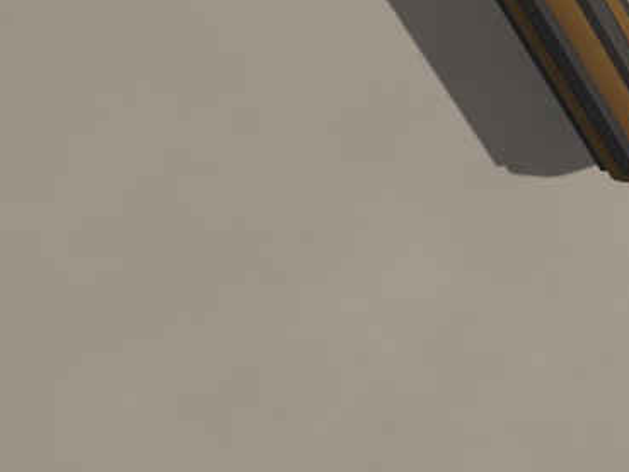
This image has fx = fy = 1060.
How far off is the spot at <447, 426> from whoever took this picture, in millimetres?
About 217 millimetres from the camera.

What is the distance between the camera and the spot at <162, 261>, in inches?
7.8 inches or so.

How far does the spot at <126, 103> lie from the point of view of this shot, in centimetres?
The spot at <126, 103> sits about 18.5 centimetres away.

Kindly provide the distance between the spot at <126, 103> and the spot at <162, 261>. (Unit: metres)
Around 0.031 metres, point to point.

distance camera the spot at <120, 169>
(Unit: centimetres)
Approximately 19.0 centimetres.

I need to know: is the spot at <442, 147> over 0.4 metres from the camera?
No

